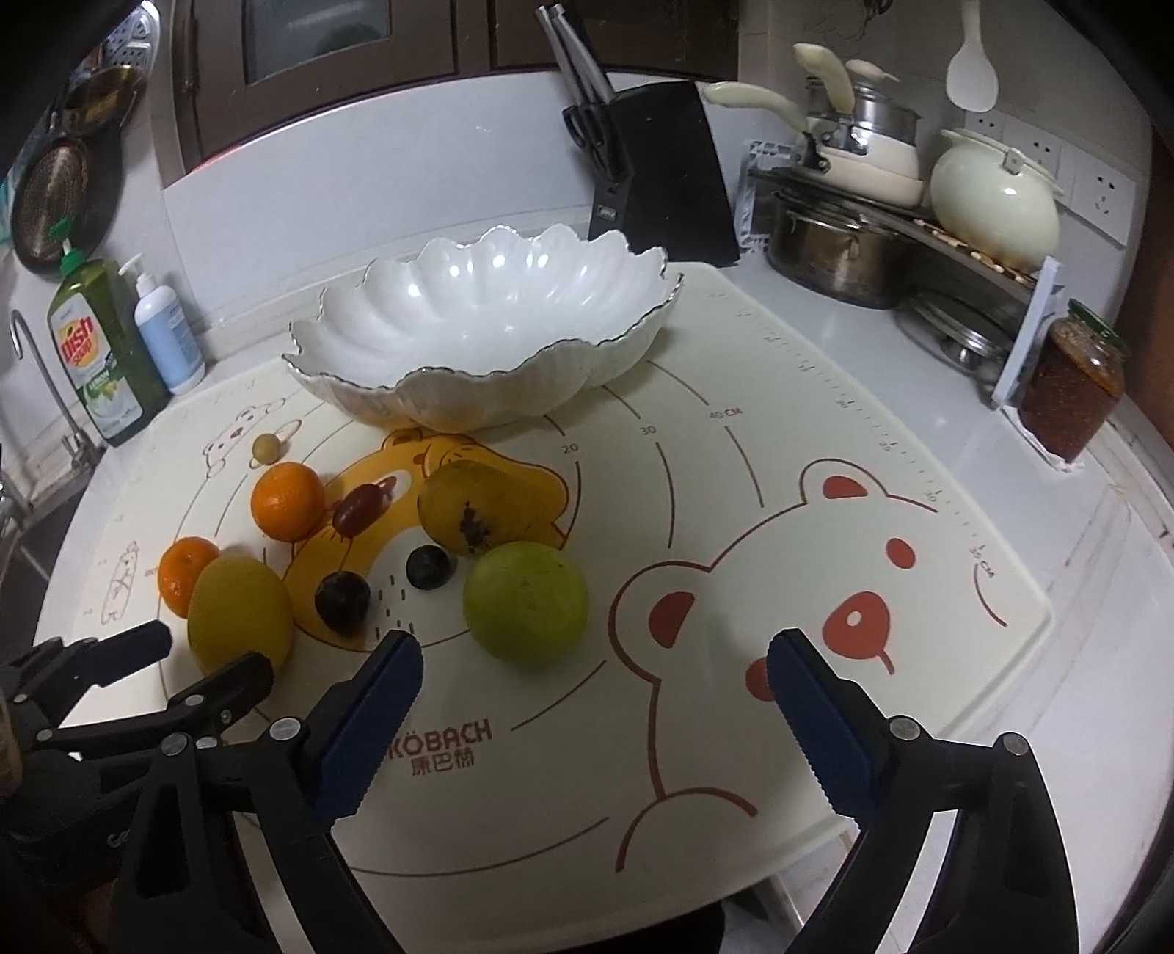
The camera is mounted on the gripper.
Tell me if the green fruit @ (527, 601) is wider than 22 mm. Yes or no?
yes
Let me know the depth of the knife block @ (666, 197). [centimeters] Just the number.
39.3
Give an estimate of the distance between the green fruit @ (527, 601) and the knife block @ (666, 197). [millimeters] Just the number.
442
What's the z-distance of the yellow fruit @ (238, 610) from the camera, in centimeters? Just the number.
14.1
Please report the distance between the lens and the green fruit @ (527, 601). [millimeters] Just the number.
152
